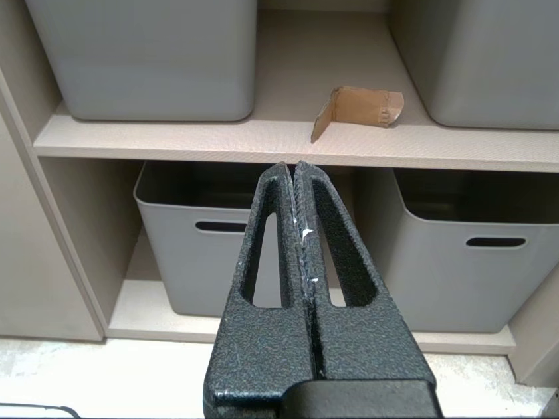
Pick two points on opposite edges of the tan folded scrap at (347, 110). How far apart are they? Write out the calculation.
Actual size: about 10.9 cm
Opposite edges: (316, 117), (403, 99)
Size in pixels = sqrt((403 - 316)^2 + (117 - 99)^2) = 89 px
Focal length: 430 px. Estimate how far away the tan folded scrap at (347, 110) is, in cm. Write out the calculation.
Distance = focal length * actual size / size in pixels = 430 * 10.9 / 89 = 52.7 cm
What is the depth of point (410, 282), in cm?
65.9
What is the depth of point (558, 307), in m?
0.651
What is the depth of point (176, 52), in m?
0.462
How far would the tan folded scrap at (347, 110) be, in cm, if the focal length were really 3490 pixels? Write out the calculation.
Distance = focal length * actual size / size in pixels = 3490 * 10.9 / 89 = 427.4 cm
